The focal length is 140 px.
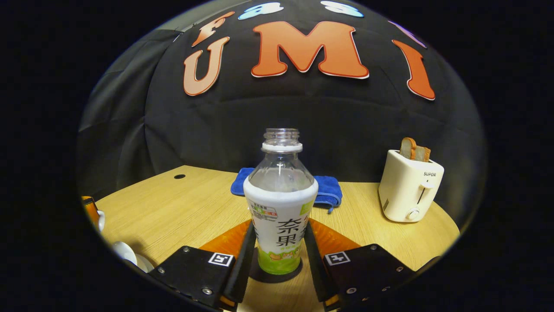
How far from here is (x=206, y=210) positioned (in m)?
0.291

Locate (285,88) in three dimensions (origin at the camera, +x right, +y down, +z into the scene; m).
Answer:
(0.021, -0.230, 0.345)

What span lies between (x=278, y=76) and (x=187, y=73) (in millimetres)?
437

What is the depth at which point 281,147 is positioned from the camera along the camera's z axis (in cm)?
9.1

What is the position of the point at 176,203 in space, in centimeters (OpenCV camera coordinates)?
(-29.0, 14.2, 29.8)

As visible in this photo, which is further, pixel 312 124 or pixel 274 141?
pixel 312 124

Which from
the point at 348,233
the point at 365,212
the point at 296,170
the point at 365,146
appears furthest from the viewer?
the point at 365,146

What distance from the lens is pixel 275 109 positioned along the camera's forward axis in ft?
1.259

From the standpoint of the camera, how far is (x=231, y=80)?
0.370 m

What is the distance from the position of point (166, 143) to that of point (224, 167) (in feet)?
1.166

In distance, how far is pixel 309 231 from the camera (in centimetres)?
10.7

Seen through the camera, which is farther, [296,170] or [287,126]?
[287,126]

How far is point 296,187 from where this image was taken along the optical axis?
0.279 feet

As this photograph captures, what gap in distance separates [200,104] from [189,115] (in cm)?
9.1

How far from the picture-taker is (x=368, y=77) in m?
0.256

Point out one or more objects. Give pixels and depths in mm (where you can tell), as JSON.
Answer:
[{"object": "blue towel", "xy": [329, 188], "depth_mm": 345}, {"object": "bottle", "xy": [280, 208], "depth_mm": 81}, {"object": "white toaster", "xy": [409, 190]}]

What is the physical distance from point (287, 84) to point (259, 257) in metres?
0.431

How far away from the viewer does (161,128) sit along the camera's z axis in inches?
18.76
